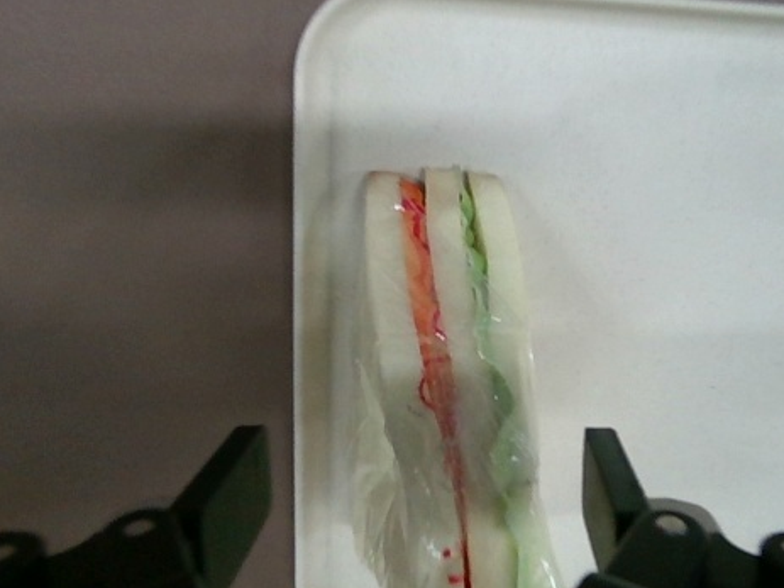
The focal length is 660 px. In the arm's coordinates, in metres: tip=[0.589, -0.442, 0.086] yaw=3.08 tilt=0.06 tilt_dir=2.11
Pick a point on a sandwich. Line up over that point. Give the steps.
Sandwich: at (449, 395)
Where the gripper would land: (432, 410)
Offset right in the picture ≈ 0.005 m
Offset up in the picture ≈ 0.003 m
Picture right, in the arm's axes = (cos(yaw), sin(yaw)) = (cos(3.08), sin(3.08)) = (-0.998, 0.062)
Picture up, in the arm's axes = (-sin(yaw), cos(yaw)) = (-0.062, -0.998)
Move = offset right * picture right + offset up * picture up = 0.005 * (-0.998, 0.062) + 0.003 * (-0.062, -0.998) = (-0.005, -0.003) m
Goal = tip + move = (0.589, -0.442) + (-0.005, -0.003) = (0.584, -0.445) m
Distance to move = sqrt((-0.005)^2 + (-0.003)^2) = 0.006 m
Lined up before moving (within 0.02 m)? 0.006 < 0.02, so yes
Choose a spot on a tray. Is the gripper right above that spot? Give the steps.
Tray: at (745, 244)
Where the gripper would land: (432, 410)
Offset right in the picture ≈ 0.119 m
Offset up in the picture ≈ 0.027 m
Picture right, in the arm's axes = (cos(yaw), sin(yaw)) = (cos(3.08), sin(3.08)) = (-0.998, 0.062)
Picture up, in the arm's axes = (-sin(yaw), cos(yaw)) = (-0.062, -0.998)
Move = offset right * picture right + offset up * picture up = 0.119 * (-0.998, 0.062) + 0.027 * (-0.062, -0.998) = (-0.120, -0.020) m
Goal = tip + move = (0.589, -0.442) + (-0.120, -0.020) = (0.469, -0.462) m
Distance to move = sqrt((-0.120)^2 + (-0.020)^2) = 0.122 m
Lined up (within 0.02 m)? 0.122 >= 0.02, so no
